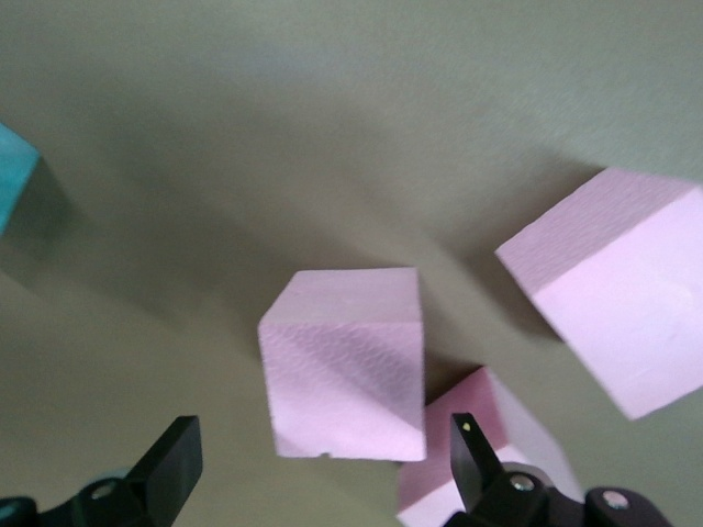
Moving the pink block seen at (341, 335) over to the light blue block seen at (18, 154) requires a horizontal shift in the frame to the left.
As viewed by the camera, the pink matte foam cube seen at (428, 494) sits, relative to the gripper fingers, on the right.
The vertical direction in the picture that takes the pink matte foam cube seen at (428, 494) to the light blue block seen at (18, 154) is up.
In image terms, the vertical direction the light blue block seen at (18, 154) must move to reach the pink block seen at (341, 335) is down.
